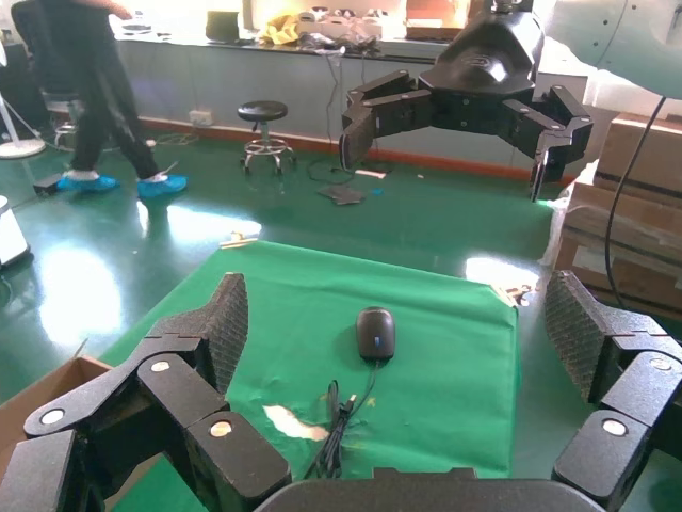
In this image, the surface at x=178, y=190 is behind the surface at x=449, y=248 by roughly 0.6 meters.
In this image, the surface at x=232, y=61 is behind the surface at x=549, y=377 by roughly 1.8 meters.
